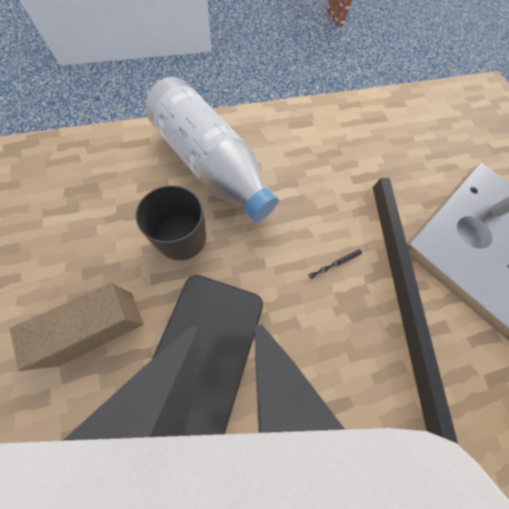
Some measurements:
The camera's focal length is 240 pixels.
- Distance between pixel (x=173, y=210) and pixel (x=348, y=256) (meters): 0.170
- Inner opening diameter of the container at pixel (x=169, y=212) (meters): 0.048
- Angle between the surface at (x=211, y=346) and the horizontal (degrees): 0
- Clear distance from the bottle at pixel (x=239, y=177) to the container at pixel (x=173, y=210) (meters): 0.020
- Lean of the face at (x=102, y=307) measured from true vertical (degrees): 90
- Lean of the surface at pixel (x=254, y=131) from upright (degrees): 90
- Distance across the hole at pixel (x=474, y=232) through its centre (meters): 0.036
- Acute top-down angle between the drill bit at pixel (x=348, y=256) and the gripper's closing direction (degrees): 25
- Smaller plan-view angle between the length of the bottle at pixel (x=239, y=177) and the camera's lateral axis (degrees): 51
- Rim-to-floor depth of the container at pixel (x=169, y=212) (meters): 0.044
